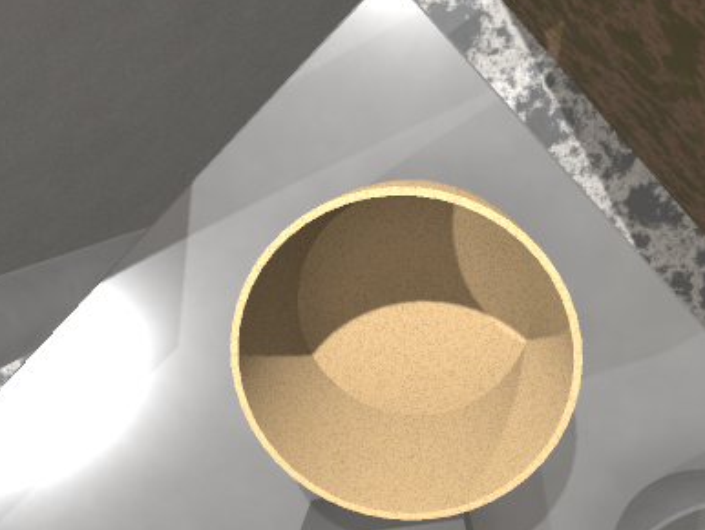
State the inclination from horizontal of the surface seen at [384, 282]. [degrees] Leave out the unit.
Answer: 0
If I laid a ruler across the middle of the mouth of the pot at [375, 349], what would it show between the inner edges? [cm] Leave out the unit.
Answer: 20
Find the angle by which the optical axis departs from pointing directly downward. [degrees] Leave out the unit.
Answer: 14
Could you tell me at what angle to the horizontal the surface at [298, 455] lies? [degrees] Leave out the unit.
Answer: 89
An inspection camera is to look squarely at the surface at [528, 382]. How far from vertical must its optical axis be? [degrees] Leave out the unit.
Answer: 86
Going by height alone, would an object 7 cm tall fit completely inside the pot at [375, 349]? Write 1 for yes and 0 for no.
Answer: 1
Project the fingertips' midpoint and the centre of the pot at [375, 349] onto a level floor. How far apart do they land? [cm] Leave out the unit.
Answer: 3
